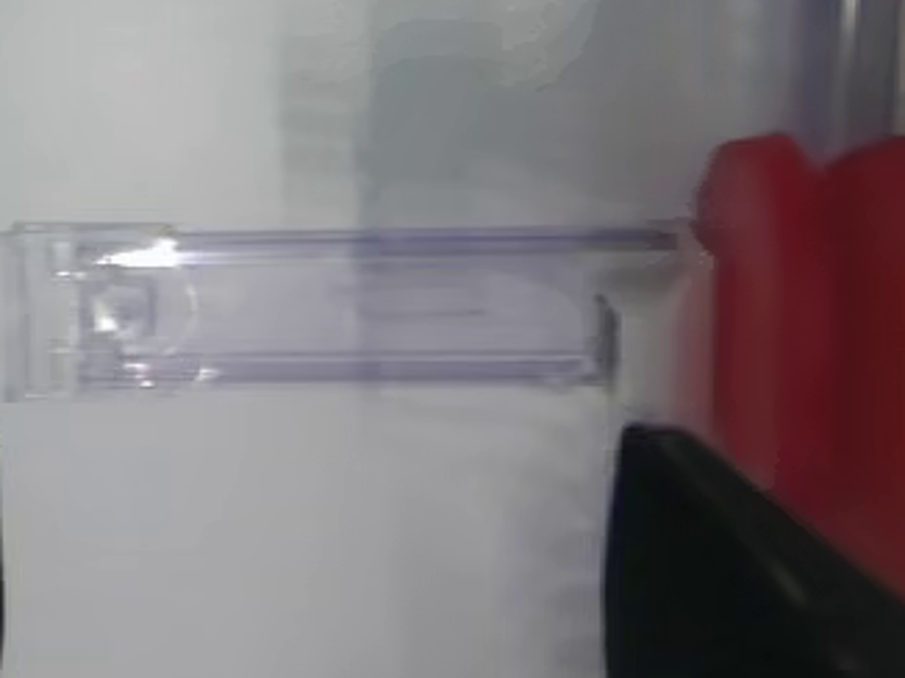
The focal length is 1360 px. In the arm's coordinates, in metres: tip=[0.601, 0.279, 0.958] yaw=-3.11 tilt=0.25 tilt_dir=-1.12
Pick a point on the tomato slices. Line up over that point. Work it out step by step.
Tomato slices: pixel (892, 362)
Spot straight below the gripper: (374, 170)
Error right in the image ≈ 0.083 m
Error up in the image ≈ -0.017 m
Image right, in the arm's axes = (cos(yaw), sin(yaw)) = (cos(-3.11), sin(-3.11)) = (-1.000, -0.032)
Image up, in the arm's axes = (-sin(yaw), cos(yaw)) = (0.032, -1.000)
Move = error right × image right + error up × image up = 0.083 × (-1.000, -0.032) + (-0.017) × (0.032, -1.000) = (-0.084, 0.014) m
New position = tip + move = (0.601, 0.279) + (-0.084, 0.014) = (0.517, 0.293) m
Distance to move = √((-0.084)² + 0.014²) = 0.085 m
Lined up before moving (within 0.02 m)? 0.085 ≥ 0.02, so no
